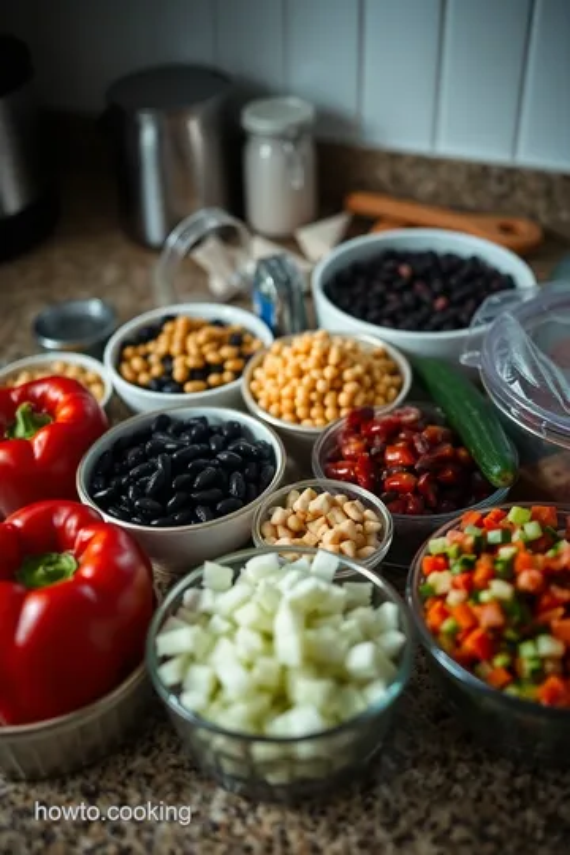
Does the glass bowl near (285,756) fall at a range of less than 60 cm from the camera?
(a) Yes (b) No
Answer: b
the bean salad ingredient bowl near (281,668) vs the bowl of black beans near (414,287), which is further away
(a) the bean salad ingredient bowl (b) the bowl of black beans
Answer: b
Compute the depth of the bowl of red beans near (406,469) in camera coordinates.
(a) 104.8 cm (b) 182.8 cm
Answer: a
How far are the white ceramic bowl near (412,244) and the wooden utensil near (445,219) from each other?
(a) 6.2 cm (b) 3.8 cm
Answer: a
